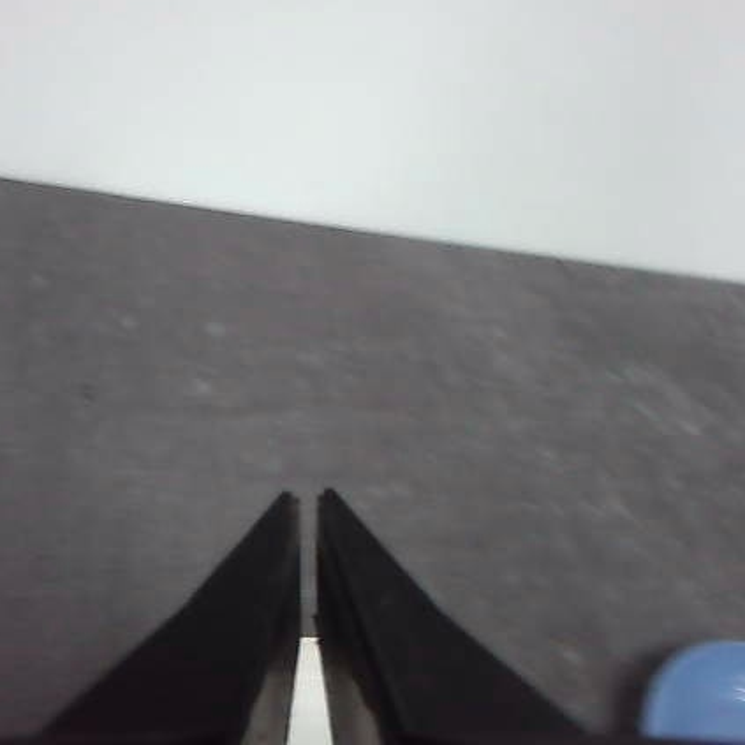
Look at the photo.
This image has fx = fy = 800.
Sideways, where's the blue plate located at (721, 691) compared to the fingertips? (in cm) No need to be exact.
23 cm to the right to line up with the blue plate.
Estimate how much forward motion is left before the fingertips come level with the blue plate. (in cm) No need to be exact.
Close to 25 cm.
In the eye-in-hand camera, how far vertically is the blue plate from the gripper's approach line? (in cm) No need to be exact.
Should be 28 cm down.
